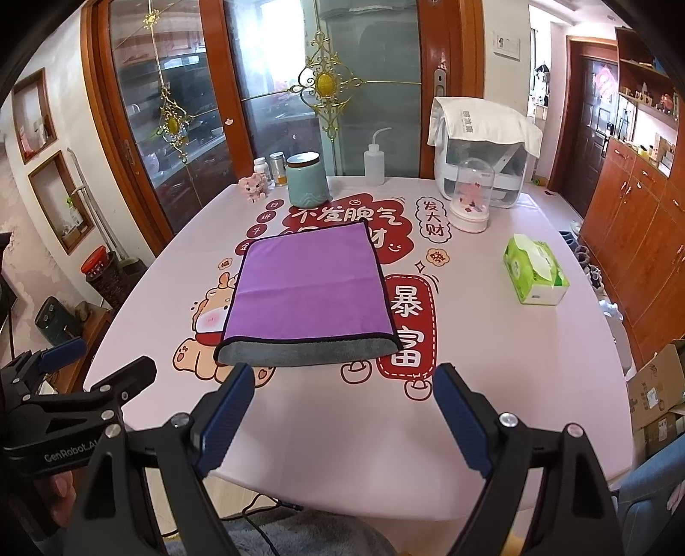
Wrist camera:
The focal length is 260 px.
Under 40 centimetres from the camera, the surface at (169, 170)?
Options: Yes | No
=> No
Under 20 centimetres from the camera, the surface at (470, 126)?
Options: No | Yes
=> No
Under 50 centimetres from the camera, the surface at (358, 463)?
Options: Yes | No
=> Yes
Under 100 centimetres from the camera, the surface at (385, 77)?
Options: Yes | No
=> Yes
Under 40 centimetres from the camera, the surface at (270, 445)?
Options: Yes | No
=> Yes
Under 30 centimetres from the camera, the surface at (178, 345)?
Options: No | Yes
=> No
